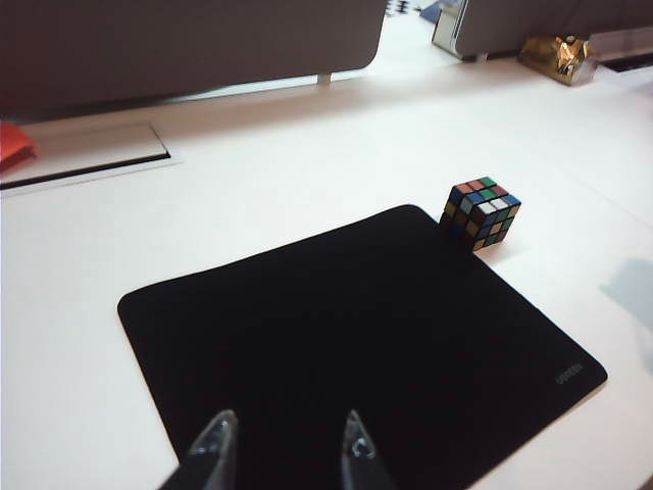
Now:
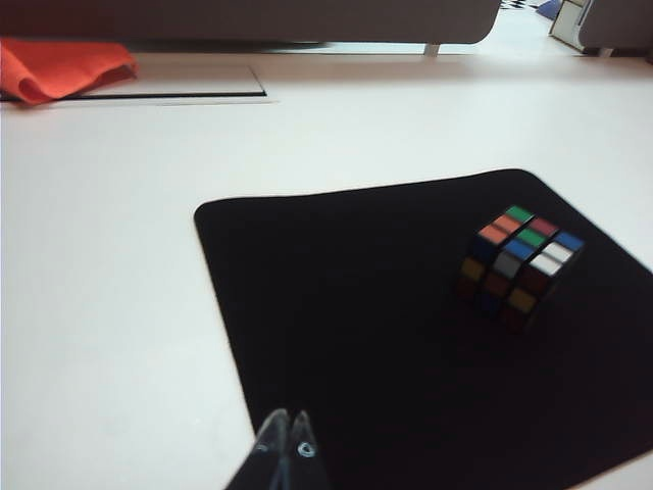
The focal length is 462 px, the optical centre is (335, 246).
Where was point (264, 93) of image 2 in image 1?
[168, 154]
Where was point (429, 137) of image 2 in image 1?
[328, 180]
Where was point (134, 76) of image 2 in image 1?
[33, 155]
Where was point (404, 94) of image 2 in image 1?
[303, 134]
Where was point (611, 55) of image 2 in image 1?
[487, 58]
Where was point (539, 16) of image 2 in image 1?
[422, 22]
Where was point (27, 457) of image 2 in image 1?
out of view
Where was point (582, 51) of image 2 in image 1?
[461, 59]
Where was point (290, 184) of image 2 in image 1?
[205, 256]
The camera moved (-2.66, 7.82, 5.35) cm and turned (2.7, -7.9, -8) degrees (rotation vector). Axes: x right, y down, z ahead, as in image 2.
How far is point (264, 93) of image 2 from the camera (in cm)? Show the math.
Match in image 1: (168, 154)
Lens distortion: small
Corrected for the turn = (168, 154) rotated by (-2.7, 7.9, 8) degrees = (250, 162)
Parallax in y = 162 - 93 = 69 px
Pixels from centre = 162 - 246 = -84 px
Depth = (focal length * move down - pixels from centre * move ahead) / parallax = (462 * 7.82 - (-84) * 5.35) / 69 = (3612.84 - (-449.4)) / 69 = 4062.24 / 69 = 58.9 cm
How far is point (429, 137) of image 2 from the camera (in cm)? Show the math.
Match in image 1: (328, 180)
Lens distortion: small
Corrected for the turn = (328, 180) rotated by (-2.7, 7.9, 8) degrees = (399, 206)
Parallax in y = 206 - 137 = 69 px
Pixels from centre = 206 - 246 = -40 px
Depth = (focal length * move down - pixels from centre * move ahead) / parallax = (462 * 7.82 - (-40) * 5.35) / 69 = (3612.84 - (-214)) / 69 = 3826.84 / 69 = 55.5 cm
